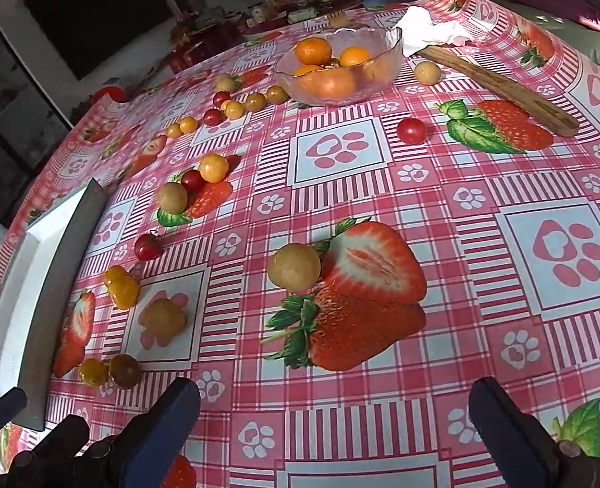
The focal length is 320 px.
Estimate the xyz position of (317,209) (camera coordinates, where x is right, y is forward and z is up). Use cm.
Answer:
(1.1, 20.3, 2.2)

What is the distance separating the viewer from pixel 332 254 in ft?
0.581

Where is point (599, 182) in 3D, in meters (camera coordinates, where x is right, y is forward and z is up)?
(0.193, 0.140, 0.051)

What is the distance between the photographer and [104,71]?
209.7 centimetres

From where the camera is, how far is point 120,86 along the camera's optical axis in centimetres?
218.7

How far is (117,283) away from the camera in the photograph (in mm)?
206

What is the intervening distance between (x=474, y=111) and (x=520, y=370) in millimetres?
202

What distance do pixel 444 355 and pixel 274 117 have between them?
0.877ft

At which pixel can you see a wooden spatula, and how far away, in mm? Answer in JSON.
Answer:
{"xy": [498, 85], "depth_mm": 218}

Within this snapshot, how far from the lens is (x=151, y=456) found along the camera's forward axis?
66 millimetres

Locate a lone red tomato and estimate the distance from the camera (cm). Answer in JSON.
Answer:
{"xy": [412, 130], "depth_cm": 19.8}

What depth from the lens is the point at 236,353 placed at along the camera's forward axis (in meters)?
0.161

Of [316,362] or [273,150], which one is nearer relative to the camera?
[316,362]

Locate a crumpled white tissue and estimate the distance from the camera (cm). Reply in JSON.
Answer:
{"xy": [427, 33], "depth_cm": 28.7}

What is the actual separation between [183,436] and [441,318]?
118mm

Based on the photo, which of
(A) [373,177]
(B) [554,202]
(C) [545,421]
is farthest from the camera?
(A) [373,177]

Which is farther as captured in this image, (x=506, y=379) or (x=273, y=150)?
(x=273, y=150)

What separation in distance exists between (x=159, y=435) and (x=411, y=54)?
0.391m

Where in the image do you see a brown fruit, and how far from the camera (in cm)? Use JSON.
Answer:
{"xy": [294, 267], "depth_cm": 15.7}

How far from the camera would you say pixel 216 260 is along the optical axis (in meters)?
0.207

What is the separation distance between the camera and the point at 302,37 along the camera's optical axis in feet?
1.606
